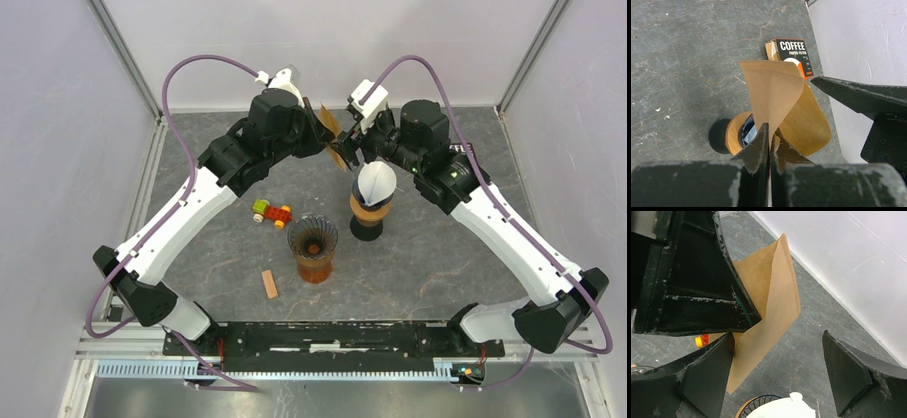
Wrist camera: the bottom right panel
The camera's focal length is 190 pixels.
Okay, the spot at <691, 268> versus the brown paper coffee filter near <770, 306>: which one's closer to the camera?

spot at <691, 268>

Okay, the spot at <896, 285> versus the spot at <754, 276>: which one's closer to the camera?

spot at <754, 276>

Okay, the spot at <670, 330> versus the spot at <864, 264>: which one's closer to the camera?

spot at <670, 330>

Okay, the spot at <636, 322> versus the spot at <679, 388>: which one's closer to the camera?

spot at <679, 388>

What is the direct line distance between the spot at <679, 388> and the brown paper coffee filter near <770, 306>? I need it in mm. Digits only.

90

